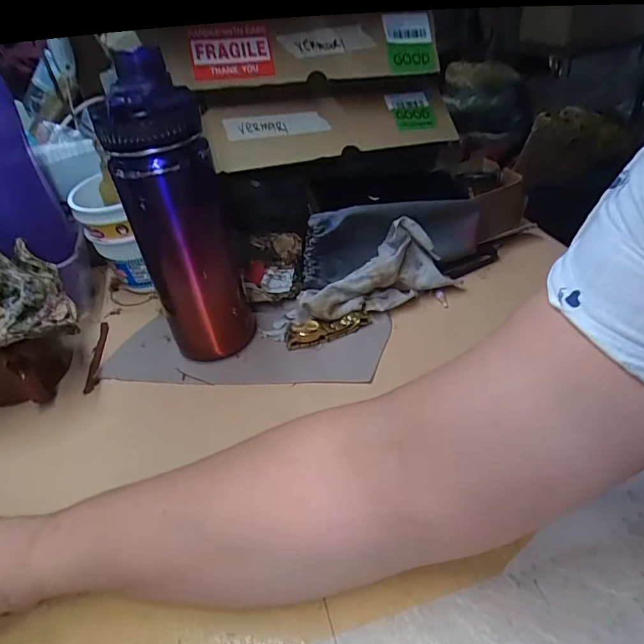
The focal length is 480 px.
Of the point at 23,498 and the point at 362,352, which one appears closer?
the point at 23,498

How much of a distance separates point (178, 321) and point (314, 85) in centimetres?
27.0

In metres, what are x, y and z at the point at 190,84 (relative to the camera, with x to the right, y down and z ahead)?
(-0.122, -0.220, 0.443)

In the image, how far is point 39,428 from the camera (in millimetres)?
391

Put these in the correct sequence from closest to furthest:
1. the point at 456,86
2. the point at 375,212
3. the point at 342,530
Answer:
the point at 342,530 < the point at 375,212 < the point at 456,86

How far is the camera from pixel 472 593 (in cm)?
24.9

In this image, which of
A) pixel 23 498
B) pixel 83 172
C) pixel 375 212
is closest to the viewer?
pixel 23 498

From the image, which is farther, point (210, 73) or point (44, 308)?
point (210, 73)

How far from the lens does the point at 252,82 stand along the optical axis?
0.450 metres

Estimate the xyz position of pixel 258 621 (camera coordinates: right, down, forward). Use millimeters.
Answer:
(-33, 156, 249)

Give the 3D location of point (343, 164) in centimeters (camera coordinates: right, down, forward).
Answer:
(2.2, -15.9, 48.3)

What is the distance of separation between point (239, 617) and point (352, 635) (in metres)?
0.060

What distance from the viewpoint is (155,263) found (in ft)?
1.248

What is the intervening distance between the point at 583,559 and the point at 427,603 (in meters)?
0.088

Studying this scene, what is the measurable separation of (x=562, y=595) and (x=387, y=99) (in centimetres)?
46.4

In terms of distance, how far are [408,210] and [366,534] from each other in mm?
302

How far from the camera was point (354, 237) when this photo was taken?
437mm

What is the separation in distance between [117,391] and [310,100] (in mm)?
339

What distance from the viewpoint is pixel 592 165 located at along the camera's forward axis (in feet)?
2.436

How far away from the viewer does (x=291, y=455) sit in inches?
9.49

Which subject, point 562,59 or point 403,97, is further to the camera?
point 562,59

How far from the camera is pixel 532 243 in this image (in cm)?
50.6

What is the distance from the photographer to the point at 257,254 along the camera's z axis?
1.647 ft
